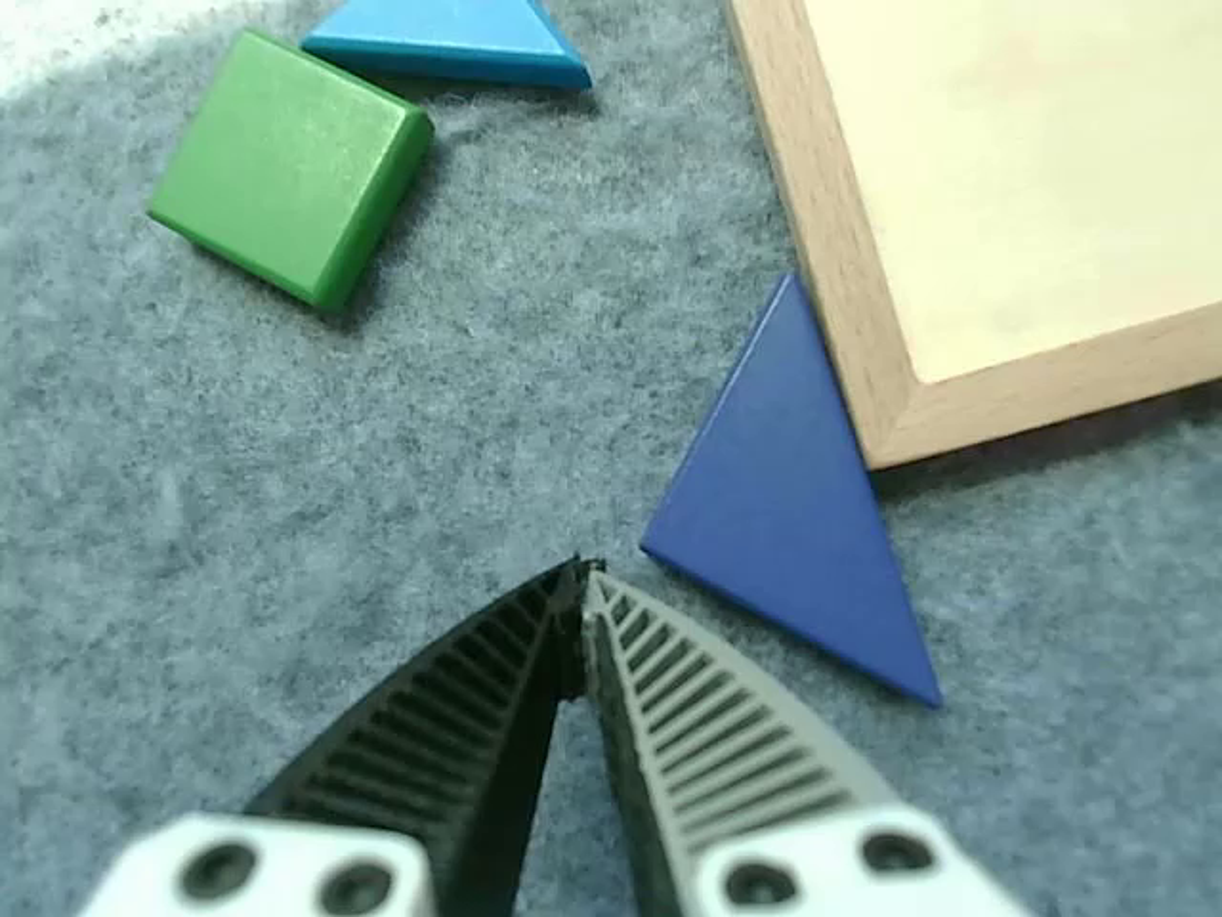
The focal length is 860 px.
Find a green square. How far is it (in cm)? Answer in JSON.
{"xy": [294, 163], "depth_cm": 13.6}
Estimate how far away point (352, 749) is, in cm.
9.0
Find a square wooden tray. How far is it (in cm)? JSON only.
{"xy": [999, 167], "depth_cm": 12.8}
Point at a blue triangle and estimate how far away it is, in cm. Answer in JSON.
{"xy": [770, 520], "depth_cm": 12.4}
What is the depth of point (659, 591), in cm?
13.3
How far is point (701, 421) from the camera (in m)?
0.134
